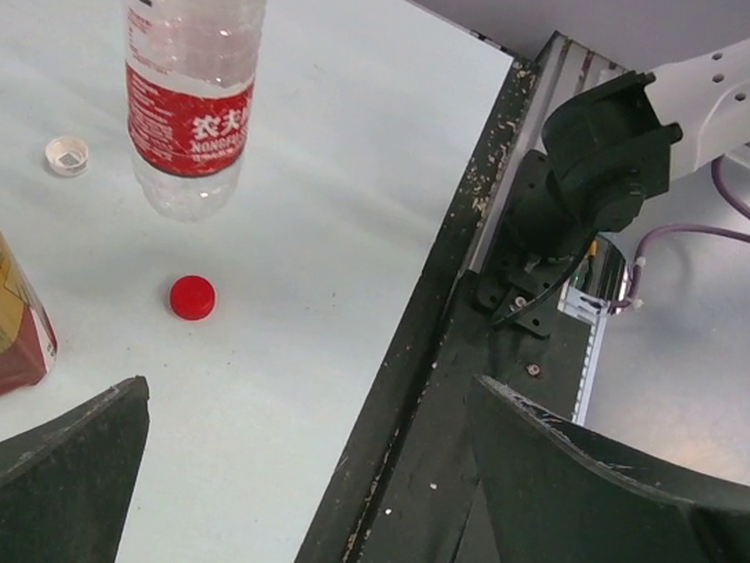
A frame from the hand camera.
If a grasp were aimed at the exact centre of this view, on which side of the bottle seen at (193,39) would the gripper close, left or right?
right
Starting at the camera, which would the arm touch after the longer straight move, the bottle seen at (193,39) or the red cap seen at (190,297)?
the red cap
